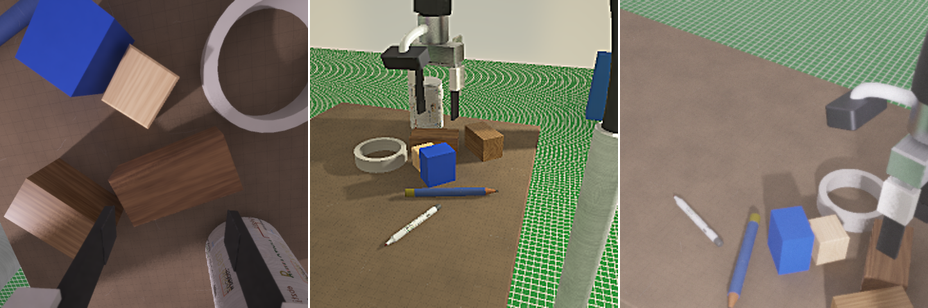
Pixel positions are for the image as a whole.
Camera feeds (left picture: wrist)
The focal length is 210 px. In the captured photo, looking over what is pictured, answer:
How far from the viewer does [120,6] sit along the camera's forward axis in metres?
0.156

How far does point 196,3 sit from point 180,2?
12 millimetres

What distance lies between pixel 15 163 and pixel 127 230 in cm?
12.8

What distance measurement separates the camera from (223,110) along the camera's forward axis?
5.83 inches

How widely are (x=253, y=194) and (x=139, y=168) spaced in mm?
112

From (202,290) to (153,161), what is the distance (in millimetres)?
175

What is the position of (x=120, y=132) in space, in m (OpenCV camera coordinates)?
(-0.030, -0.018, 0.186)

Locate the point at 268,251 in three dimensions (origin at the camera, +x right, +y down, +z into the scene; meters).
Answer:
(0.086, 0.072, 0.153)

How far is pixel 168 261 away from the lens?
22.6 centimetres

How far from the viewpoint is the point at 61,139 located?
0.194 m

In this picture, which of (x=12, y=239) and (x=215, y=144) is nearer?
(x=215, y=144)

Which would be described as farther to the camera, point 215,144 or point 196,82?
point 196,82

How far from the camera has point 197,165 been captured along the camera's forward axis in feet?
0.501

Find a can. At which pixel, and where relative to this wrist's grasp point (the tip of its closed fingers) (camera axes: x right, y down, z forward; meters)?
(275,259), offset (0.076, 0.031, 0.014)

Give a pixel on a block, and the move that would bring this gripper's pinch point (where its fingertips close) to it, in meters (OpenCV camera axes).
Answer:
(176, 177), offset (0.007, -0.026, 0.026)

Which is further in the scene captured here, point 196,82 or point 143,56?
point 196,82

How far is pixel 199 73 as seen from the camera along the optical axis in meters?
0.164

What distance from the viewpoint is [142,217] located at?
0.171 m

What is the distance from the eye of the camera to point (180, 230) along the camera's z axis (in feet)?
0.694

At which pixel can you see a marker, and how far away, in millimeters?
(3, 28), 157 millimeters
